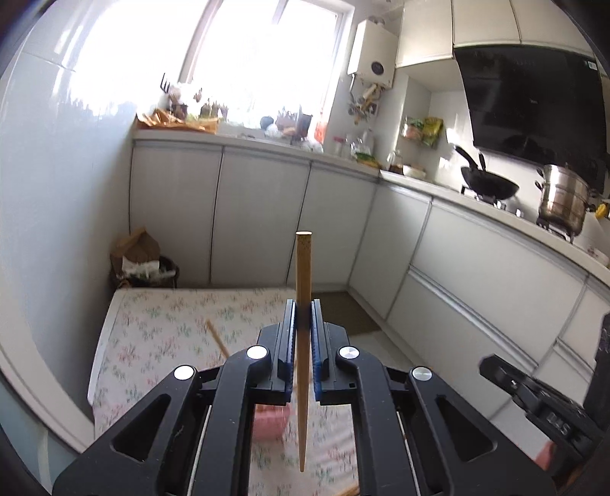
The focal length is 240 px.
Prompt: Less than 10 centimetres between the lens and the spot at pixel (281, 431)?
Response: No.

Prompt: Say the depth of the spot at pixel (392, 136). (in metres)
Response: 1.409 metres, roughly.

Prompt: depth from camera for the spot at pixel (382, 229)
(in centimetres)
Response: It's roughly 115.3 centimetres from the lens.

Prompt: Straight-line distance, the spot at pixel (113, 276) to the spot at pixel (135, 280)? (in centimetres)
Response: I'd say 12.6 centimetres.

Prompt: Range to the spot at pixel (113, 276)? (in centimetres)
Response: 61.9 centimetres.

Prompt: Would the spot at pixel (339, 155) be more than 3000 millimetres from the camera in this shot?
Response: No.

